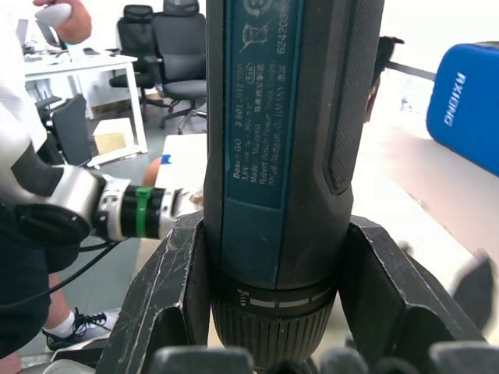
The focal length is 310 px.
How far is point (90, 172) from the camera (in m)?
0.31
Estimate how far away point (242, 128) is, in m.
0.06
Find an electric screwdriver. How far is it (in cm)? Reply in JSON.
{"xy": [291, 61], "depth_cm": 5.6}
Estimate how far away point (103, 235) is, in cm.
30.8
